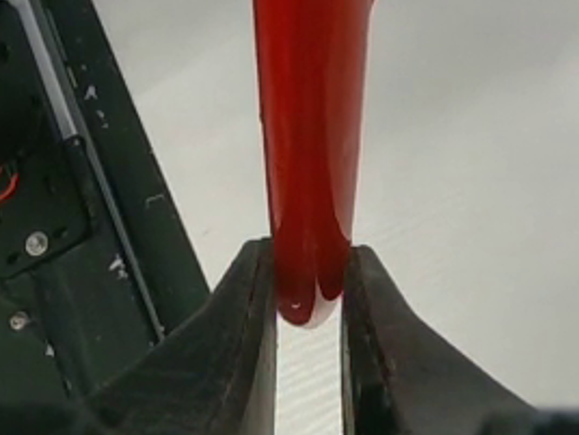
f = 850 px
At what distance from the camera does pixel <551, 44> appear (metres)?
0.484 metres or so.
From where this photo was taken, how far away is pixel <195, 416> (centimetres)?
That's 7.7 centimetres.
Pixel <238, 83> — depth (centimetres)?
That's 53.8 centimetres.
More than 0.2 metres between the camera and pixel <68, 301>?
yep
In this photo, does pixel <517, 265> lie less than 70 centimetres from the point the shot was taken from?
yep
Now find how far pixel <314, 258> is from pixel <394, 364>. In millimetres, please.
Close to 36 millimetres.
